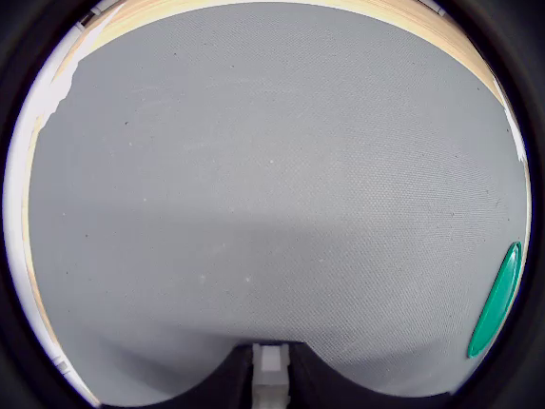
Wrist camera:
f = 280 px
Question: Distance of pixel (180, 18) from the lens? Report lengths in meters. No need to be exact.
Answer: Close to 0.08 m.

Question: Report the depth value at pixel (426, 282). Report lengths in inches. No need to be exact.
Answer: Its depth is about 3 in.

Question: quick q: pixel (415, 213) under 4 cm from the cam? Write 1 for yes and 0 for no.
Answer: 0

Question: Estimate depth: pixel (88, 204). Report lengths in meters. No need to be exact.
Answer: 0.08 m, roughly.

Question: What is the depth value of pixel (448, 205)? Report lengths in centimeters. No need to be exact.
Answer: Roughly 8 cm.

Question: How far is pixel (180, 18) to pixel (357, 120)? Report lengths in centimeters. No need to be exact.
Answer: roughly 9 cm

